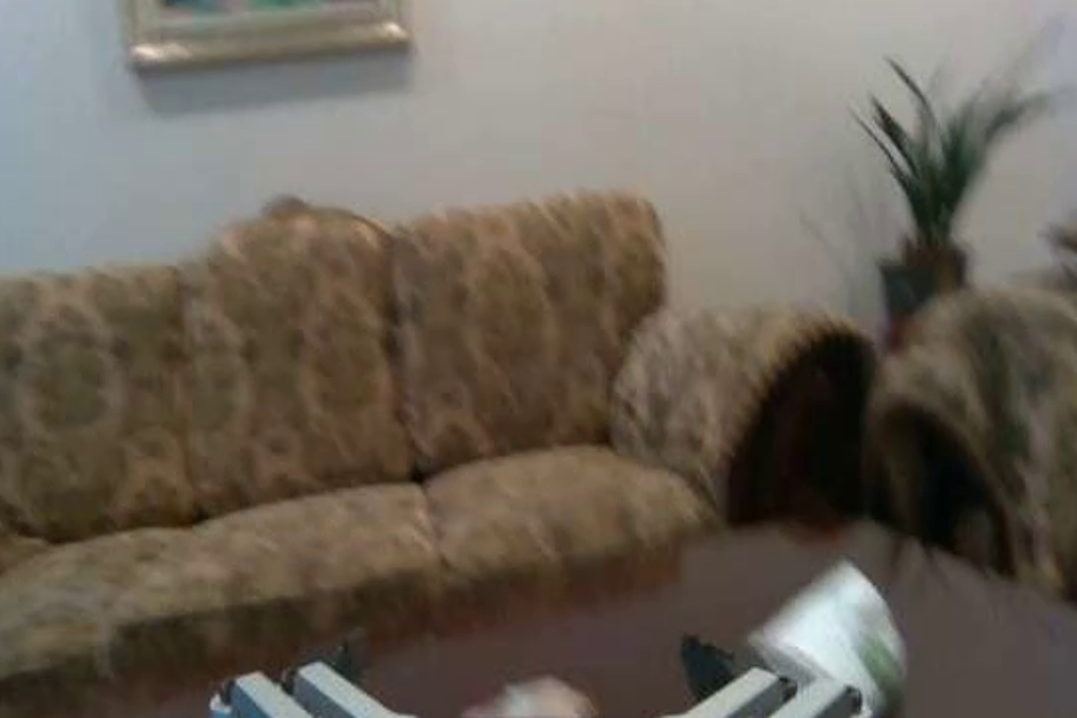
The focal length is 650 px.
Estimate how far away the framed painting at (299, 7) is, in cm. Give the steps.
Real size ~ 77.6 cm
Edges: (125, 7), (403, 7)
Size in pixels = 403 - 125 = 278 px
Distance = focal length * real size / size in pixels = 650 * 77.6 / 278 = 181.4 cm
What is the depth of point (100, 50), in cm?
180.1
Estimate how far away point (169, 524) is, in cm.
155.3
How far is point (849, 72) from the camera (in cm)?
215.0
